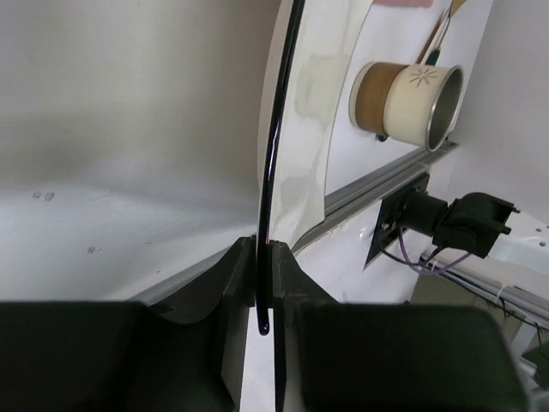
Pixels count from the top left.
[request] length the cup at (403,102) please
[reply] Roughly 10.7 cm
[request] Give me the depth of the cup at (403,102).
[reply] Roughly 29.5 cm
